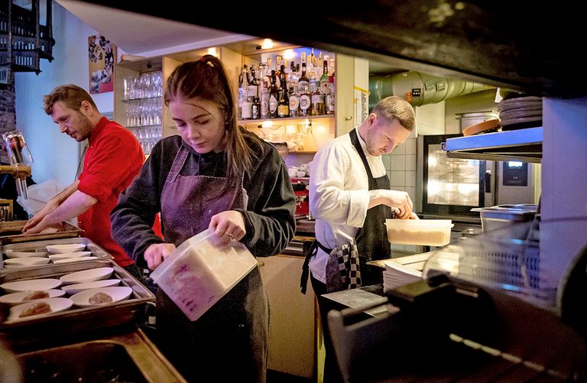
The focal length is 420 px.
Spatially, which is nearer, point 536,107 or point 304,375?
point 536,107

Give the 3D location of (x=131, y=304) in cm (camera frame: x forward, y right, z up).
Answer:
(121, -47, -33)

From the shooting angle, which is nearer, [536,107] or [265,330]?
[536,107]

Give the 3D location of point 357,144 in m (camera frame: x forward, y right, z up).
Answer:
(2.36, 0.36, 0.27)

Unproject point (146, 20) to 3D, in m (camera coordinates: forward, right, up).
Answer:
(4.37, -1.54, 1.79)

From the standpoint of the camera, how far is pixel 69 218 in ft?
7.88

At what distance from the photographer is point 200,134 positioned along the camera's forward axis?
1.48 meters

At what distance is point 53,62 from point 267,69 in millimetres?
4623

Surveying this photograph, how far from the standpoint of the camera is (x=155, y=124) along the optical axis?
4.86 m

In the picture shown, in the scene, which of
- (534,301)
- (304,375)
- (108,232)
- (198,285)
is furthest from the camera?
(304,375)

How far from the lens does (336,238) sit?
224 cm

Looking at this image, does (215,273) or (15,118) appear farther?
(15,118)

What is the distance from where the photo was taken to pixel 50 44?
20.9ft

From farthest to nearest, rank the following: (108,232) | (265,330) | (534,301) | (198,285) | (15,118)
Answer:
(15,118) → (108,232) → (265,330) → (198,285) → (534,301)

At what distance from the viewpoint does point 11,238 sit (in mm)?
2361

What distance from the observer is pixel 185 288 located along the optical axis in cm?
109

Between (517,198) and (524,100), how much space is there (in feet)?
12.4

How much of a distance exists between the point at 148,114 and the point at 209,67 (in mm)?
3748

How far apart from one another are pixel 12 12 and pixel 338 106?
5464 millimetres

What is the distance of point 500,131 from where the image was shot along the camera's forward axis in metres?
1.46

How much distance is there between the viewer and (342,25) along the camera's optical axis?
50 centimetres

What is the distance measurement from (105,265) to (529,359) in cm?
168

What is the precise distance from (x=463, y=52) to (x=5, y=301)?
1.41 m
